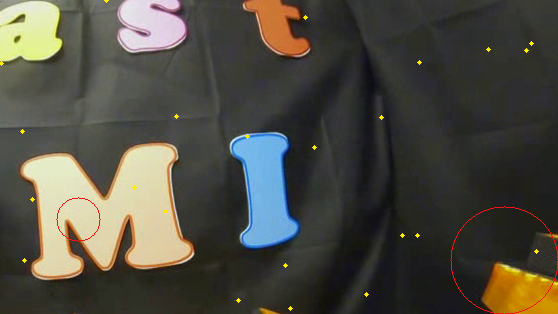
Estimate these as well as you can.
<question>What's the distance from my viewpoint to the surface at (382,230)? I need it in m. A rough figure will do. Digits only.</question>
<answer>0.87</answer>
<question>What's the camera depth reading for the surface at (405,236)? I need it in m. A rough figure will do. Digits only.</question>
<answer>0.84</answer>
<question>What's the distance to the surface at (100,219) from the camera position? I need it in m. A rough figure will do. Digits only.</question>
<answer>0.57</answer>
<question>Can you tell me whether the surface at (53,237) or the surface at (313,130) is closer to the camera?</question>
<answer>surface at (53,237)</answer>
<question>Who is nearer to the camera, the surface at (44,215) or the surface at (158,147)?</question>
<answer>surface at (44,215)</answer>
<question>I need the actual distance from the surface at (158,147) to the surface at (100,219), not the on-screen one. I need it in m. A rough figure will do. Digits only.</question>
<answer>0.22</answer>
